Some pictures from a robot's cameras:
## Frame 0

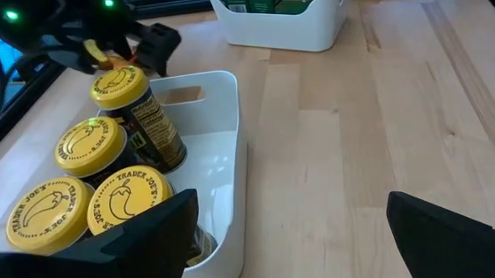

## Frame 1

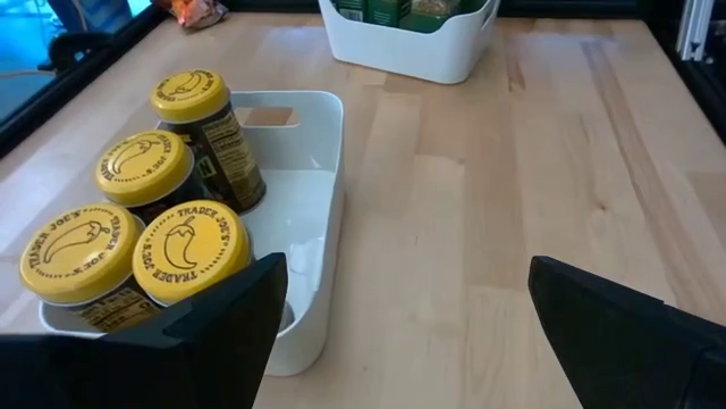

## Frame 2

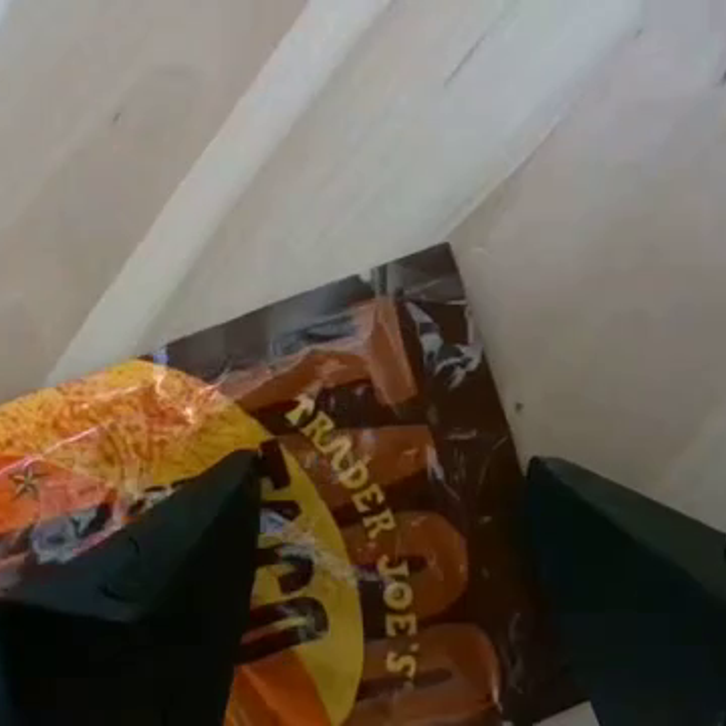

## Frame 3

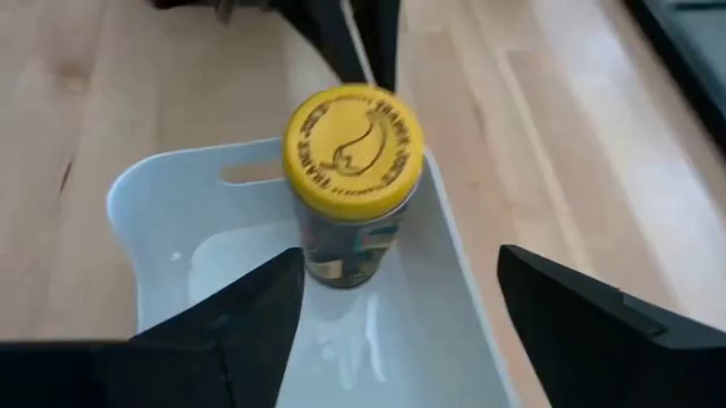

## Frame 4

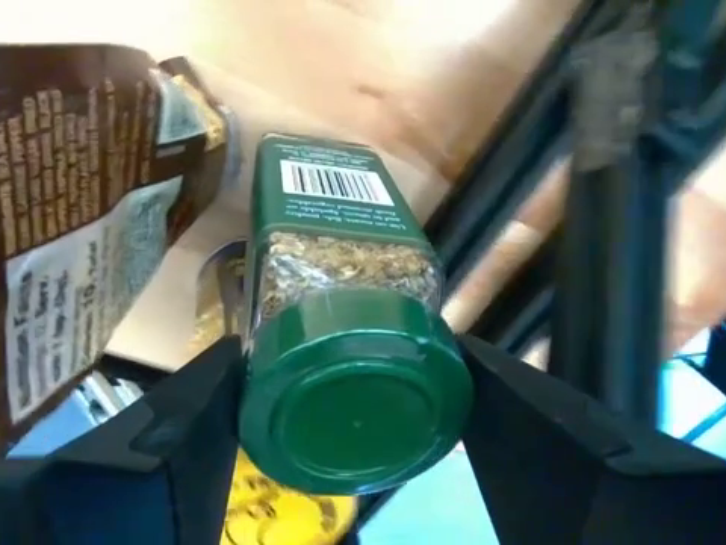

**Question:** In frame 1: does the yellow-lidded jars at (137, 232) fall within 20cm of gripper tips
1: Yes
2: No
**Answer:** 1

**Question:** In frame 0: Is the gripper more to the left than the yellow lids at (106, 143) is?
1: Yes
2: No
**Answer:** 2

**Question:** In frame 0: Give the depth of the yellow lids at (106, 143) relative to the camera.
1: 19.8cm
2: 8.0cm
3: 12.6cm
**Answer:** 1

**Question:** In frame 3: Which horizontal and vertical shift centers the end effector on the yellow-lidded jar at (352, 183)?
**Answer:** Left 1.3cm / up 1.8cm

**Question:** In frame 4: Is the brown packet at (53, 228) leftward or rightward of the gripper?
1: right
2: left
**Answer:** 2

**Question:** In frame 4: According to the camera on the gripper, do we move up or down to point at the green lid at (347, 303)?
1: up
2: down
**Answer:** 1

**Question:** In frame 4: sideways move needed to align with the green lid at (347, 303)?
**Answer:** Left 0.3cm

